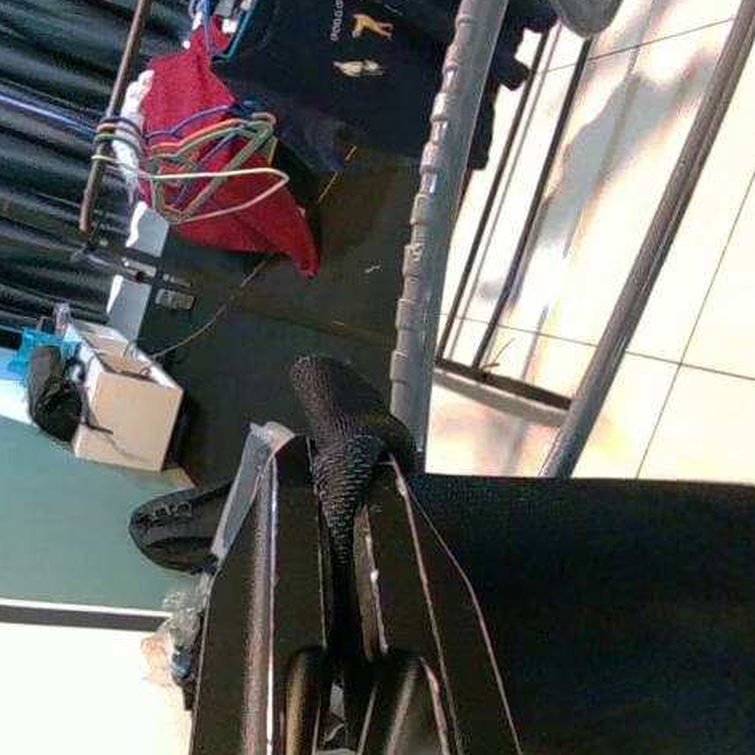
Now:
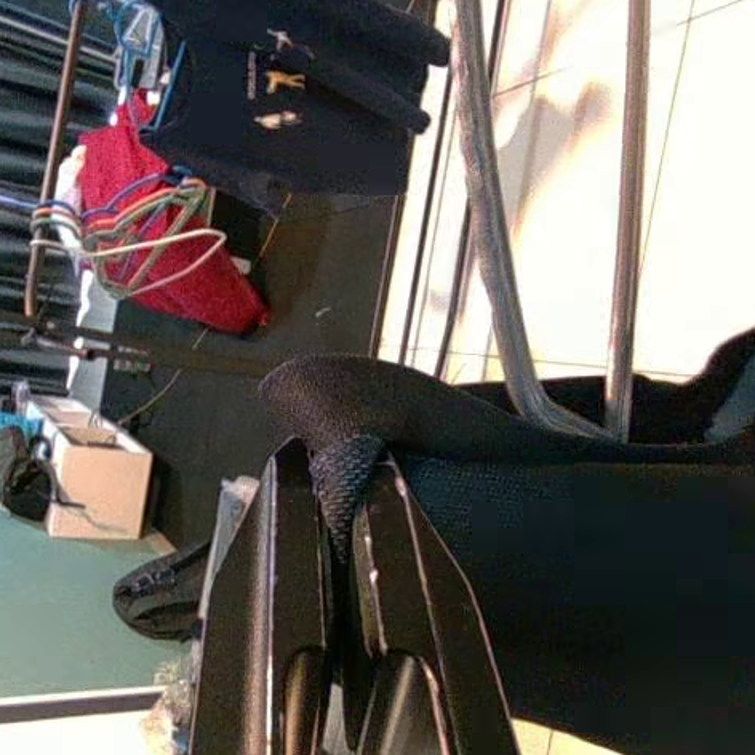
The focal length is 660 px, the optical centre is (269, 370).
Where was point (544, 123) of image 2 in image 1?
[637, 100]
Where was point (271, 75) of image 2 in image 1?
[358, 18]
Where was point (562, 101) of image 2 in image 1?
[662, 75]
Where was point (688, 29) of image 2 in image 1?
out of view
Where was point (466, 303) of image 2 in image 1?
[524, 277]
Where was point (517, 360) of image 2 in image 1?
moved
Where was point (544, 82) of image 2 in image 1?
[647, 50]
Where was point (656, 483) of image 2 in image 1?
on the gripper
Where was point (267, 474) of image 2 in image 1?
on the gripper
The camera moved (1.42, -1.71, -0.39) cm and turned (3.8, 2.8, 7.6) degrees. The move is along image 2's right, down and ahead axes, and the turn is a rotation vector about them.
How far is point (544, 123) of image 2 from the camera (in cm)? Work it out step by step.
Same point in image 1: (637, 100)
Lens distortion: small
Without the rotation = (637, 100) rotated by (-3.8, -2.8, -7.6) degrees = (553, 114)
Disparity in x = 553 - 544 = 9 px, too small to triangulate
Estimated depth ~ 102.4 cm
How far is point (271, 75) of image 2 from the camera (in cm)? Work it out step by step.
Same point in image 1: (358, 18)
Lens distortion: small
Without the rotation = (358, 18) rotated by (-3.8, -2.8, -7.6) degrees = (280, 67)
Disparity in x = 280 - 271 = 9 px, too small to triangulate
Estimated depth ~ 88.3 cm
